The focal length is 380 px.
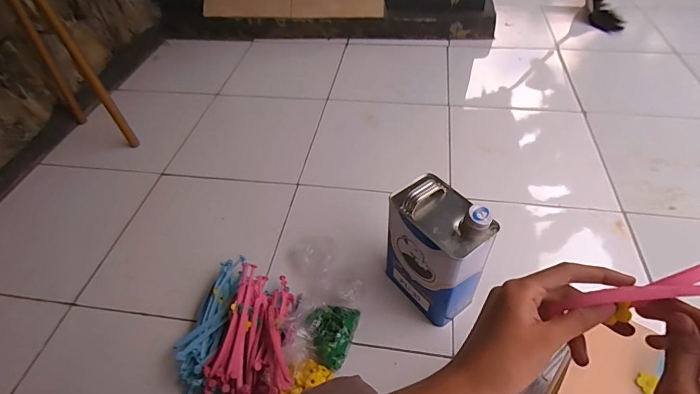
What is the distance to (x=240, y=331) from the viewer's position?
0.655 meters

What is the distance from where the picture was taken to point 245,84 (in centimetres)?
132.8

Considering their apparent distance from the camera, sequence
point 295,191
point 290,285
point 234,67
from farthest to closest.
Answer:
point 234,67 > point 295,191 > point 290,285

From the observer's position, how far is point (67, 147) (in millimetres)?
1078

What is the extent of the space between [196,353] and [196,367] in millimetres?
23

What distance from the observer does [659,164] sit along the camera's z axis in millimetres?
958

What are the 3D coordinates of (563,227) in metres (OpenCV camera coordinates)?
(0.479, 0.068, 0.855)

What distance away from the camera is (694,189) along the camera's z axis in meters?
0.907

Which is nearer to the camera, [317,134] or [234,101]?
[317,134]

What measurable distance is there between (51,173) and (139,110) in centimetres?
31.0

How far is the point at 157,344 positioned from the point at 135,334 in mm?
59

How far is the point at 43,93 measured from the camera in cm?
106.4

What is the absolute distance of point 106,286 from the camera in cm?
81.4

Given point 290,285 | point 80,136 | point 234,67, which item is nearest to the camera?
point 290,285

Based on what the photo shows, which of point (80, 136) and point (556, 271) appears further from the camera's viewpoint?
point (80, 136)

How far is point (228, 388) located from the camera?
0.631 m

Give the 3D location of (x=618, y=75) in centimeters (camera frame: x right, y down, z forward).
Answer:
(94.3, -42.5, 134.1)

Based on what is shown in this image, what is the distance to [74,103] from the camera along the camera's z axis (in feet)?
3.844

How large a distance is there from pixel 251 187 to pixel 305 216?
0.551ft

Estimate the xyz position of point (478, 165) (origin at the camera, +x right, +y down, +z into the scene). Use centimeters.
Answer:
(34.3, -8.3, 102.0)

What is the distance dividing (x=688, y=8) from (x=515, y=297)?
2.096 metres

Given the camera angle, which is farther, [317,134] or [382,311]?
[317,134]

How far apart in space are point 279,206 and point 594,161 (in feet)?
2.666
